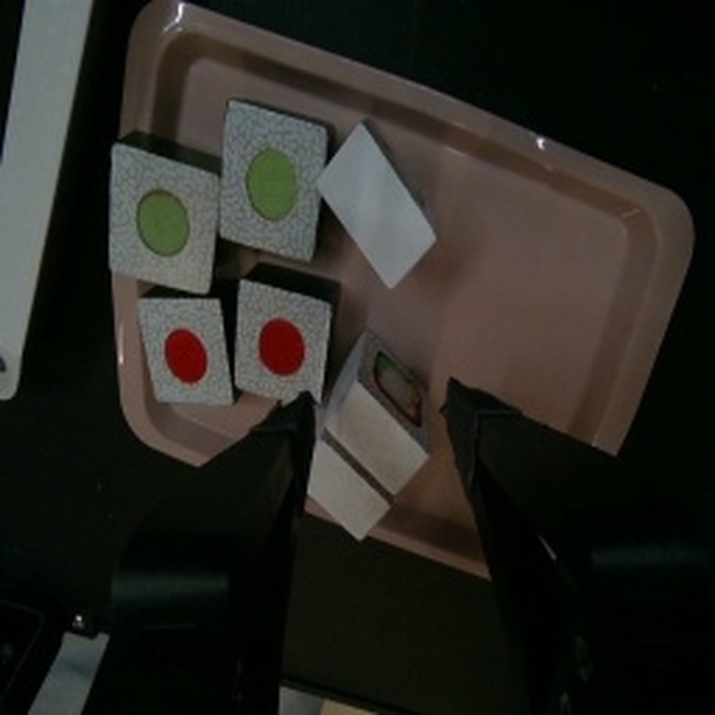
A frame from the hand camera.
the spot at [470, 540] z distance from camera: 0.202 m.
